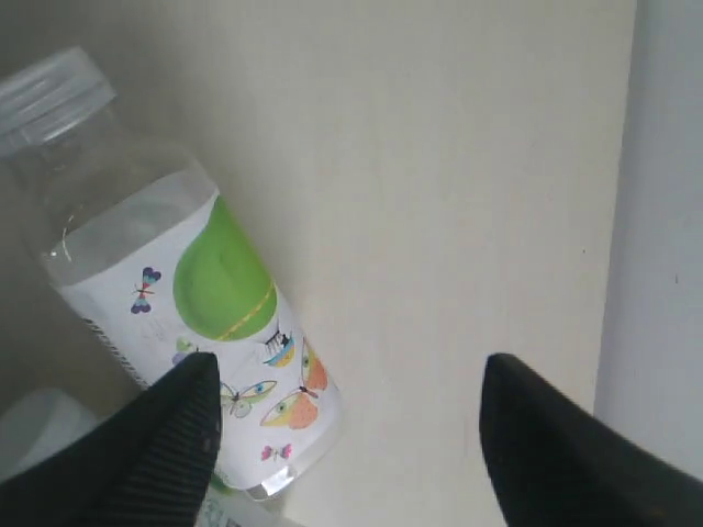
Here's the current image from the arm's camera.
### The bottle at (x=135, y=238), left of the hand or right of it?
left

### Should the arm shift up or down, in the image from its camera, to be aimed at the bottle at (x=135, y=238)?
up

### Project the fingertip-to-bottle at (x=135, y=238) vector onto the approach axis: how long is it, in inches? Digits only.
2.5

